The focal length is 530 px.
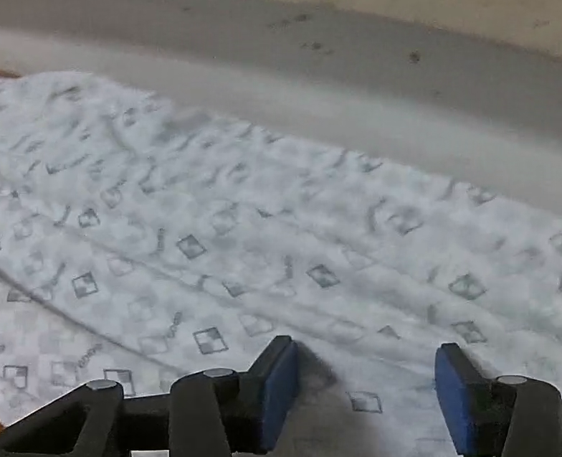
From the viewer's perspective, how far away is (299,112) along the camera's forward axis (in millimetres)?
273

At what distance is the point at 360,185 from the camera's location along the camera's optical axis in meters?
0.23

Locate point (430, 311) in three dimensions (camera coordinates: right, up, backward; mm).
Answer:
(50, -28, -176)

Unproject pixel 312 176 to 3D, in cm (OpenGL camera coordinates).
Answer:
(1.4, 2.3, -24.1)

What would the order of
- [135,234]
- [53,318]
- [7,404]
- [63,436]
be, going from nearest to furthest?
[63,436], [7,404], [53,318], [135,234]

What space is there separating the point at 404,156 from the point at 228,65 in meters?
0.11

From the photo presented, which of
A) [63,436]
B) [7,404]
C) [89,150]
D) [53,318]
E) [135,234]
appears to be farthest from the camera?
[89,150]

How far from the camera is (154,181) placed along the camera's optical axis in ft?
0.81

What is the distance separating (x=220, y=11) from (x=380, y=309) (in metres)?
0.18

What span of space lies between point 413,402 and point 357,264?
60 mm

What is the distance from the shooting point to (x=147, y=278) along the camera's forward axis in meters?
0.20

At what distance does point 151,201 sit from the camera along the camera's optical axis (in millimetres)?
234

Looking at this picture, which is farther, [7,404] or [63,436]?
[7,404]

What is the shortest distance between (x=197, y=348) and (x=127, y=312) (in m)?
0.03

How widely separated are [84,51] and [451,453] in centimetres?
33.2

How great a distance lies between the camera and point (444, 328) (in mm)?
171

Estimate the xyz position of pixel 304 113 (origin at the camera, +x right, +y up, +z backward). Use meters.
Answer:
(0.011, 0.058, -0.271)

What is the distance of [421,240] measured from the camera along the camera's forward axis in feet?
0.66

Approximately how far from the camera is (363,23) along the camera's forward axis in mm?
227

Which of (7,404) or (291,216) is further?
(291,216)

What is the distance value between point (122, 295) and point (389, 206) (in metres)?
0.11

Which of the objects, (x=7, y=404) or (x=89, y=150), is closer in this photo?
(x=7, y=404)

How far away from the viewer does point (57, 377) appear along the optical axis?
0.542ft
